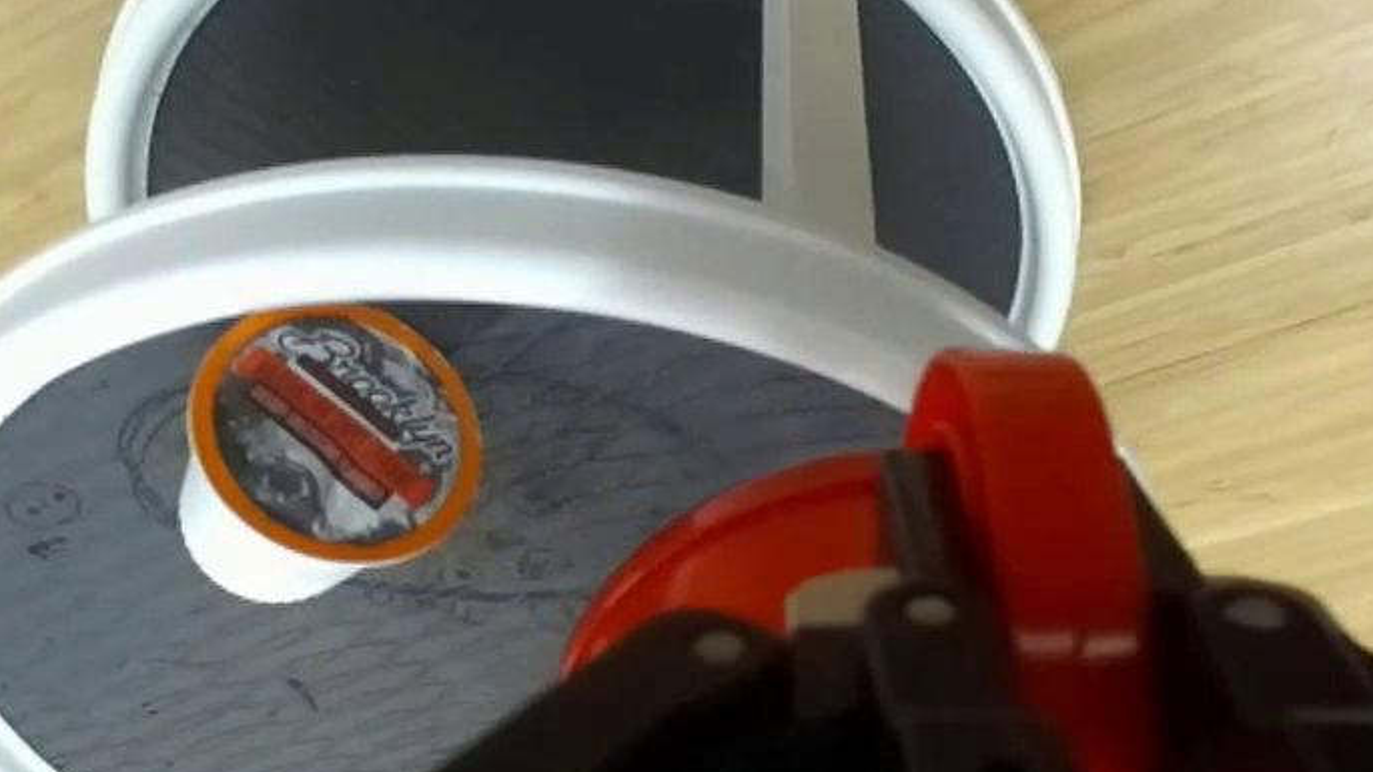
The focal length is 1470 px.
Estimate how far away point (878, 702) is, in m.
0.116
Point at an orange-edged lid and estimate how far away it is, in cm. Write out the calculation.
Location: (337, 440)
Edge pixels: (191, 435), (480, 435)
Size in pixels = 480 − 191 = 289 px
Real size ≈ 4.8 cm
Distance from the camera = focal length × real size ÷ size in pixels = 1470 × 4.8 ÷ 289 = 24.4 cm
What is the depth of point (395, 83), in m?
0.401
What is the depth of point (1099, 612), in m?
0.135
